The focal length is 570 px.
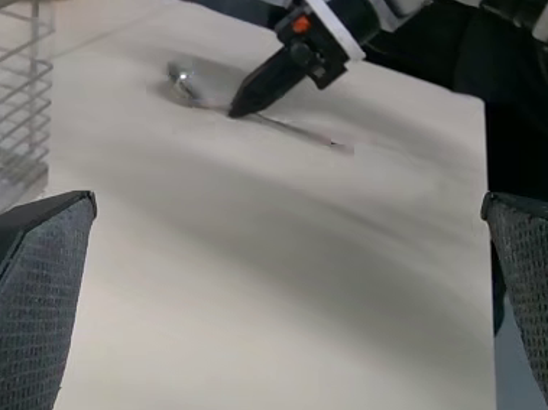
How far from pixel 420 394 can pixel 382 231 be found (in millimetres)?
128

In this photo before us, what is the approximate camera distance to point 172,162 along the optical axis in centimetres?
38.8

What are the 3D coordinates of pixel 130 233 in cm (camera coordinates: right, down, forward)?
(-8.1, 1.6, 31.8)

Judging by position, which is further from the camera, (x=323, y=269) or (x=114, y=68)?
(x=114, y=68)

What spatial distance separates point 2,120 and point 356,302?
0.665ft

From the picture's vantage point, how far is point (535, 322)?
9.1 cm

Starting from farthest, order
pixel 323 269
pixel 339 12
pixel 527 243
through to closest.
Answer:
pixel 339 12 > pixel 323 269 > pixel 527 243

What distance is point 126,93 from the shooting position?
1.491ft

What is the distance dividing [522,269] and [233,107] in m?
0.390

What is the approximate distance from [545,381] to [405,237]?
30.1 centimetres

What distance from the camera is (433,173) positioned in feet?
1.561

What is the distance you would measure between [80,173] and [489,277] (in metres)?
0.265

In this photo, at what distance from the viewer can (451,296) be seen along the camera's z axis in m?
0.346

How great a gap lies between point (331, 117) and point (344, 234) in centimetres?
17.3

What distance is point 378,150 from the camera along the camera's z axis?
48.4cm

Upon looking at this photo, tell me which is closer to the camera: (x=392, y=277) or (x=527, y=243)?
(x=527, y=243)

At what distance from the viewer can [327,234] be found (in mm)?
366

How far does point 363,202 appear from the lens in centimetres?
40.9

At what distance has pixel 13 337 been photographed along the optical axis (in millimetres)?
68

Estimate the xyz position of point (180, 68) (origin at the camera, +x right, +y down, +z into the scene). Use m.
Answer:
(-0.079, -0.115, 0.470)

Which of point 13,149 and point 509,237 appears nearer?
point 509,237

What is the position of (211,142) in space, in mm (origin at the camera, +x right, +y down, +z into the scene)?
(-47, -47, 425)

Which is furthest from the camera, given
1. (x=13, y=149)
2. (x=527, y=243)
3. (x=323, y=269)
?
(x=323, y=269)
